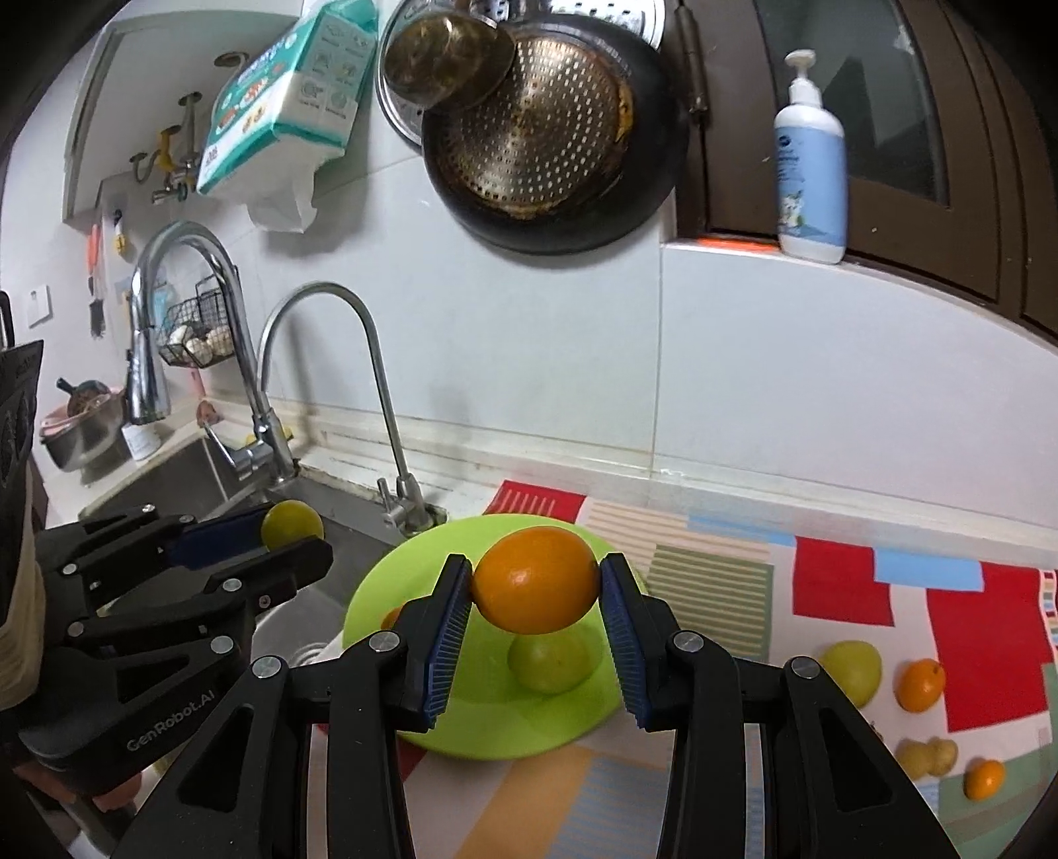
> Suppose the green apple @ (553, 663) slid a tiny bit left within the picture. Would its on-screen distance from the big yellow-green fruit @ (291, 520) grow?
no
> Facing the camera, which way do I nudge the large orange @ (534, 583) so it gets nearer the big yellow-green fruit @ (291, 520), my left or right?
right
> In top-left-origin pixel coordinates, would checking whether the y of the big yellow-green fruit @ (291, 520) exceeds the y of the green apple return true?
no
